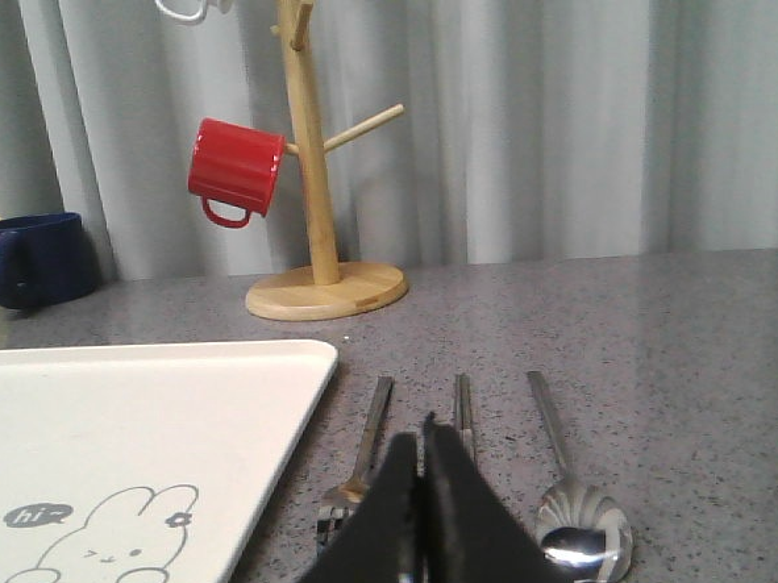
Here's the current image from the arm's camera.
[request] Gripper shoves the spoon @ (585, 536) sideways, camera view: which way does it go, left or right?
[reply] Right
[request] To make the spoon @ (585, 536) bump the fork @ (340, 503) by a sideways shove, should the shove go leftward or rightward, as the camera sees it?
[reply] Leftward
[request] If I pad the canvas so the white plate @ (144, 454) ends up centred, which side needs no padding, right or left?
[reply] Right
